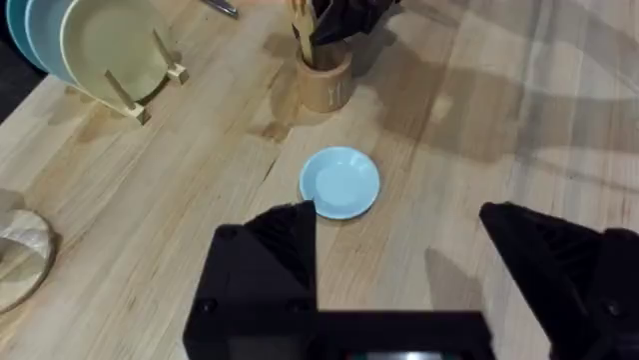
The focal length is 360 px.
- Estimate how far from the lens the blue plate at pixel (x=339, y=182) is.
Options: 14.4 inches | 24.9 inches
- 14.4 inches
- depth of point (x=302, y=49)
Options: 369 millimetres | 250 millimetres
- 369 millimetres
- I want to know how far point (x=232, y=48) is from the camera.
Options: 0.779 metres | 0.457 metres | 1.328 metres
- 0.457 metres
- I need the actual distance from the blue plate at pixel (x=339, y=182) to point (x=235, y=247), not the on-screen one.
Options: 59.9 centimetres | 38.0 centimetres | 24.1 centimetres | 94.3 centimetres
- 24.1 centimetres
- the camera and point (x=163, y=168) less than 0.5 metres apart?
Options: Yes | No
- Yes
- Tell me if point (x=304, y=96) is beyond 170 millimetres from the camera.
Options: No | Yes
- Yes
